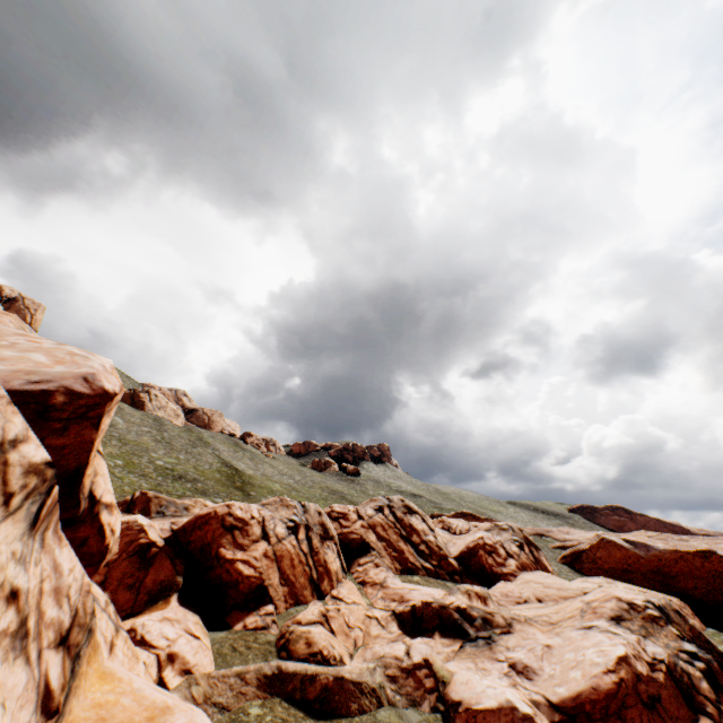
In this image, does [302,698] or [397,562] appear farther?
[397,562]

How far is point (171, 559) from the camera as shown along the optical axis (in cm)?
2480

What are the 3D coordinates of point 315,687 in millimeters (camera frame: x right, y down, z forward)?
(-2345, 16707, 18531)

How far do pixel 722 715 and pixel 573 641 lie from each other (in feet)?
21.2

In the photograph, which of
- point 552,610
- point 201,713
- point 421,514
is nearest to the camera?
point 201,713

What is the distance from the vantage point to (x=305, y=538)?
102 ft

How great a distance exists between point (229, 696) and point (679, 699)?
22.4 m

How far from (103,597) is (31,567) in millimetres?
10601

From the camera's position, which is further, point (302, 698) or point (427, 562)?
point (427, 562)

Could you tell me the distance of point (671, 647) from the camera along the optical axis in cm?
2092

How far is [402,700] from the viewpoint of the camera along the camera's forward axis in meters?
19.3

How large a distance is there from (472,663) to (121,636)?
19.9 metres

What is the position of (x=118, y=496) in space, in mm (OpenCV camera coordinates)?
(-26201, 14529, 38906)

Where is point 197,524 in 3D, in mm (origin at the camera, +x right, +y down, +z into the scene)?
(-12127, 12044, 26672)

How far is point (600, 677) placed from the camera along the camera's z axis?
17.7 meters

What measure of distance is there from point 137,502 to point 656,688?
39.7 meters

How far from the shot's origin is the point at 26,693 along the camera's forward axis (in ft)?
22.6

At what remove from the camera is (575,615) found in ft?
82.7

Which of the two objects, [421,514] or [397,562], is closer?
[397,562]

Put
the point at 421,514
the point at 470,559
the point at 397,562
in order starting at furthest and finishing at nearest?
the point at 421,514, the point at 470,559, the point at 397,562

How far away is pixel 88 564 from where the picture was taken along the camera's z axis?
13070mm

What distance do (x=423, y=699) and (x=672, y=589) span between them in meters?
47.9

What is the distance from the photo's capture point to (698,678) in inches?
757
